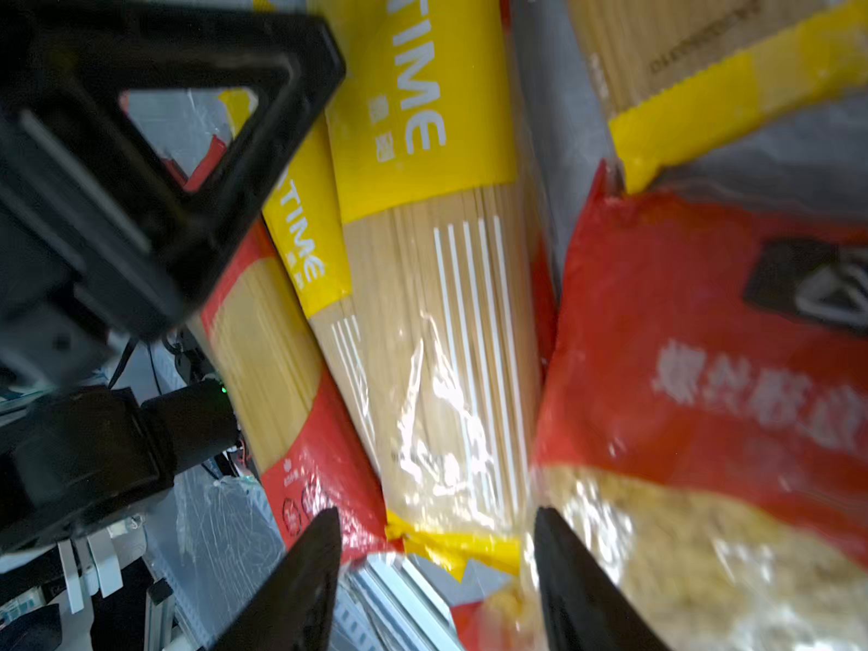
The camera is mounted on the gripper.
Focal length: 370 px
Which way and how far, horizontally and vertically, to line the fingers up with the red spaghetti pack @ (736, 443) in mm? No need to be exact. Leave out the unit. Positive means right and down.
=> (78, -20)
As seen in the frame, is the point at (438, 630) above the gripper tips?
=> no
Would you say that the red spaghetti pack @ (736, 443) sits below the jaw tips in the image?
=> no
